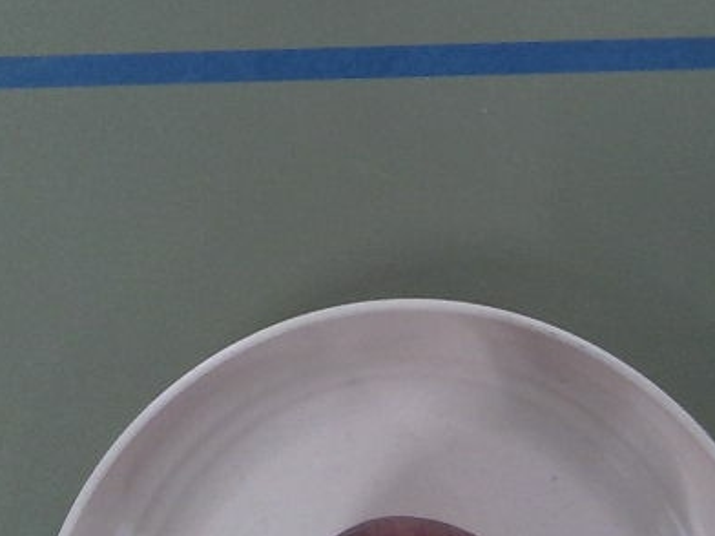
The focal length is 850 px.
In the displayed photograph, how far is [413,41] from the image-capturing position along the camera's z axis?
25.9 cm

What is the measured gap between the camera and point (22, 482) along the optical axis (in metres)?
0.253

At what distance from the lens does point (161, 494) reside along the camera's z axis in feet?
0.772

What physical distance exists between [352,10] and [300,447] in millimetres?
133

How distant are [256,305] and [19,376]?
7.5cm

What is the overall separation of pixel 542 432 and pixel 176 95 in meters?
0.149

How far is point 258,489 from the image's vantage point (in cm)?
24.0

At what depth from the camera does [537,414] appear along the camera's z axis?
236 millimetres

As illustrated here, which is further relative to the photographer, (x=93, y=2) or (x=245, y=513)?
(x=93, y=2)

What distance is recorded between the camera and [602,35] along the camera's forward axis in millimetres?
257

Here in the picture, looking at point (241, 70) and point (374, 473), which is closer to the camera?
point (374, 473)

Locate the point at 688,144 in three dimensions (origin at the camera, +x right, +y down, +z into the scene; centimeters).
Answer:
(9.9, -3.7, 25.2)

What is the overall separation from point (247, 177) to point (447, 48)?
7.3 centimetres

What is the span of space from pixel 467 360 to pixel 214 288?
0.079m

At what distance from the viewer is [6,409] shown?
255 mm

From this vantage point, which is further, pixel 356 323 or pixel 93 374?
pixel 93 374

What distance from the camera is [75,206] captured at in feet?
0.852

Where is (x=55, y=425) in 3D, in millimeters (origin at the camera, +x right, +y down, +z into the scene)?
(-90, 47, 254)

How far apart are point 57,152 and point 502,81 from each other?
0.452ft

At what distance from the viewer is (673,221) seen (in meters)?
0.250

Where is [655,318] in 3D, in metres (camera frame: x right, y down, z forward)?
(0.088, 0.015, 0.248)
